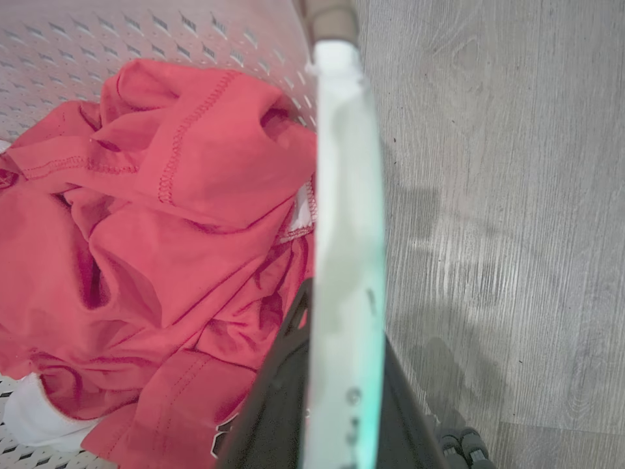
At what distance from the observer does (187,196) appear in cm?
12.1

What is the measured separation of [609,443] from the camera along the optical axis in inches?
11.77

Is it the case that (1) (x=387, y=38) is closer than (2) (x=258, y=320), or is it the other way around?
(2) (x=258, y=320)

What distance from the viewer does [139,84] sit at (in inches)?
5.60

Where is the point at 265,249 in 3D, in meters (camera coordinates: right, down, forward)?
(-0.022, 0.007, 0.146)

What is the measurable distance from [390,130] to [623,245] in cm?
26.6

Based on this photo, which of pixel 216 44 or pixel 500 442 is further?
pixel 500 442

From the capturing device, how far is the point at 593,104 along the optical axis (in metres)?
0.310

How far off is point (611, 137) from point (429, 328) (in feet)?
0.893

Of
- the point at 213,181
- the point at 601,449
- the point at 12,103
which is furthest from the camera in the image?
the point at 601,449

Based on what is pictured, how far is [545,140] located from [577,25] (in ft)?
0.419

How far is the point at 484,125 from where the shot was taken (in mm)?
331

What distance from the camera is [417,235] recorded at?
34.2 cm

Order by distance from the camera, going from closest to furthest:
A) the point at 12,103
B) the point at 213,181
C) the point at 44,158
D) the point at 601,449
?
the point at 213,181
the point at 44,158
the point at 12,103
the point at 601,449

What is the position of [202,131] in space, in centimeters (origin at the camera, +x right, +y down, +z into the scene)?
(-3.9, -3.7, 11.5)

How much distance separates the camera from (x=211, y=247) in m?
0.139

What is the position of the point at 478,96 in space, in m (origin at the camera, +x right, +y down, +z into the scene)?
(0.176, -0.147, 0.332)

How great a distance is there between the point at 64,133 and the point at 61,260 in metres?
0.066

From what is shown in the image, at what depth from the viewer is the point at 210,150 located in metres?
0.116

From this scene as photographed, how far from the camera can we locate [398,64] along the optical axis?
1.142 ft

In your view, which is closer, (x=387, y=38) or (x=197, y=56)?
(x=197, y=56)

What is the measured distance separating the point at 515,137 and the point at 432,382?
27.2 cm

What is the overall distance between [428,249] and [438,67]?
0.199 metres
